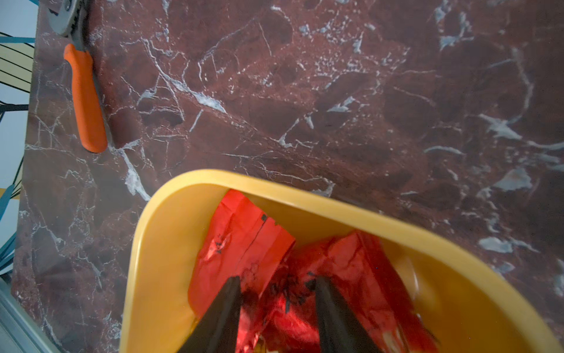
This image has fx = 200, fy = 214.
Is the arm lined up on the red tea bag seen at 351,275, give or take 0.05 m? Yes
